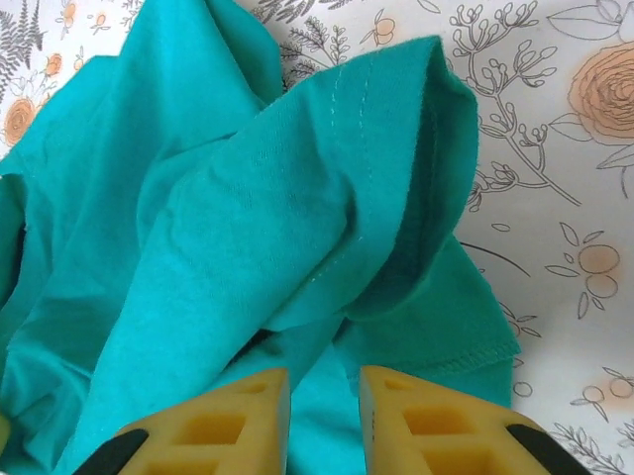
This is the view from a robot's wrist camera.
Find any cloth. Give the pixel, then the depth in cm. x=248, y=219, 9.3 centimeters
